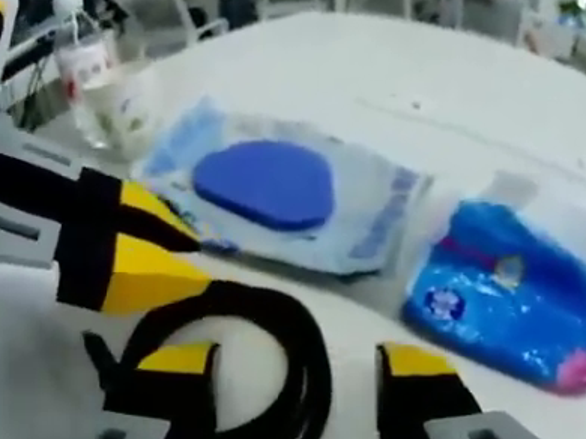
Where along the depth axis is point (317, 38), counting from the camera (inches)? Estimated at 21.9 inches.
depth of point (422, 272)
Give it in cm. Estimated at 14.8 centimeters.
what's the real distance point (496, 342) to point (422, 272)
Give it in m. roughly 0.053 meters
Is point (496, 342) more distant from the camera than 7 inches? no
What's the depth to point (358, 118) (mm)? I'd say 298 millimeters.
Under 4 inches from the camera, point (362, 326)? no
